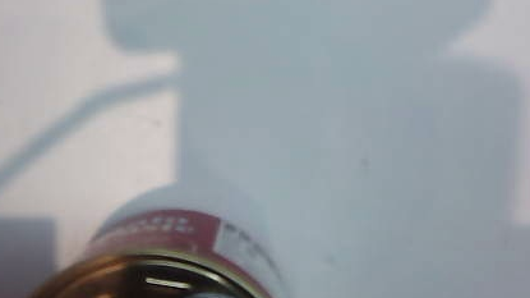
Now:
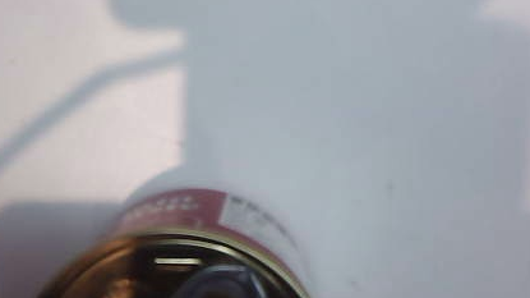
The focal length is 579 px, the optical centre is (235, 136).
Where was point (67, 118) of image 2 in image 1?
[63, 138]
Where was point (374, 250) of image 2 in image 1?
[362, 266]
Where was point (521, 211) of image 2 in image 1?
[502, 227]
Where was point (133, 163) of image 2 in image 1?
[128, 181]
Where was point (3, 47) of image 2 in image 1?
[3, 70]
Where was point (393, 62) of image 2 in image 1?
[378, 84]
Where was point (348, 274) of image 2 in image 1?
[336, 290]
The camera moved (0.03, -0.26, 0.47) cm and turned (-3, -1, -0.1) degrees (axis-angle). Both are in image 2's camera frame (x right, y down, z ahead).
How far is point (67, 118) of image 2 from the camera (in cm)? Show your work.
Match in image 1: (63, 138)
Lens distortion: small
Without the rotation = (63, 138) rotated by (3, 1, 0.1) degrees = (74, 107)
Disparity in y = 107 - 118 = -11 px
Pixels from centre = 107 - 136 = -29 px
Depth = (focal length · move down - pixels from centre · move ahead) / disparity = (579 · (-0.26) - (-29) · 0.47) / (-11) = (-150.54 - (-13.63)) / (-11) = -136.91 / (-11) = 12.4 cm
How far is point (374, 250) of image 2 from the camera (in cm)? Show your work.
Match in image 1: (362, 266)
Lens distortion: small
Without the rotation = (362, 266) rotated by (3, 1, 0.1) degrees = (371, 235)
Disparity in y = 235 - 250 = -15 px
Pixels from centre = 235 - 136 = 99 px
Depth = (focal length · move down - pixels from centre · move ahead) / disparity = (579 · (-0.26) - 99 · 0.47) / (-15) = (-150.54 - 46.53) / (-15) = -197.07 / (-15) = 13.1 cm
